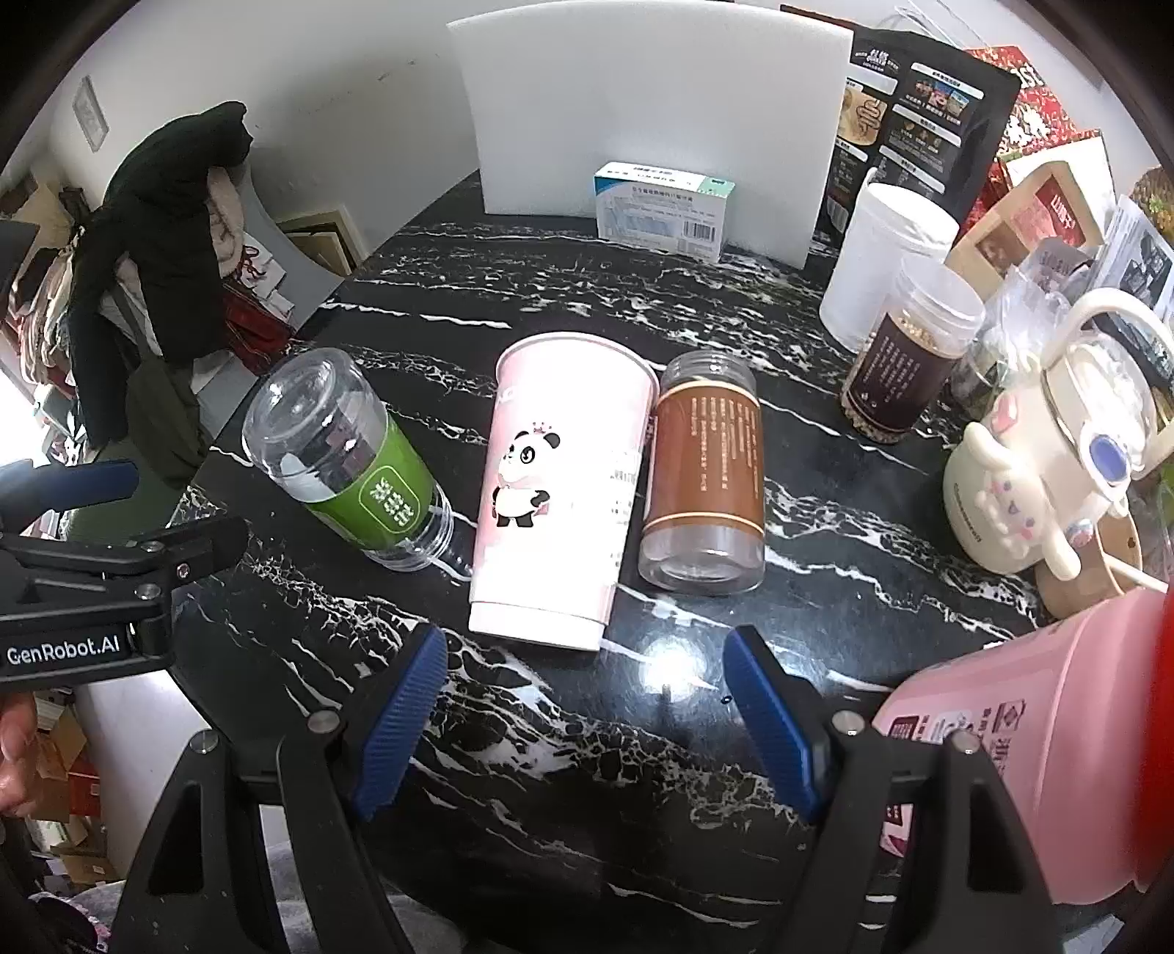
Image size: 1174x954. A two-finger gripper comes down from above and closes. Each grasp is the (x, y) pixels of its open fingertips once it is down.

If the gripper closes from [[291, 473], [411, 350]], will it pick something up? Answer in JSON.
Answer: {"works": false, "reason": "finger_hits_object"}

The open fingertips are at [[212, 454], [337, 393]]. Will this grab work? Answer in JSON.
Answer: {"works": false, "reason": "finger_hits_object"}

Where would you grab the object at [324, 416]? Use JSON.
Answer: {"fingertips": [[267, 508], [393, 379]]}

